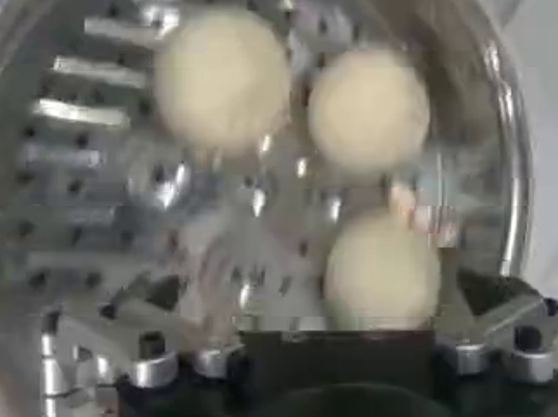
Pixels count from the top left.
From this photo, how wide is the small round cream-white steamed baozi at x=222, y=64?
about 2.8 inches
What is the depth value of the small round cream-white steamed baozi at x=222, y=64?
about 10.9 inches
